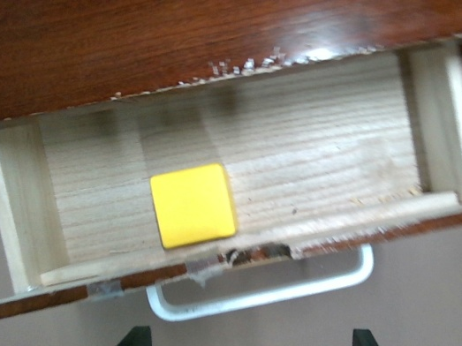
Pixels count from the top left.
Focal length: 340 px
Hit the drawer @ (303, 150) from its right side, as seen in the image: would it move toward the picture's middle?
yes
When the gripper slides sideways to push the block @ (193, 206), which side of the gripper trails, right or left, from the camera's view?
right
If a banner gradually covered the image from the top down, which of the block @ (193, 206) or the handle @ (258, 297) would be hidden first?
the block
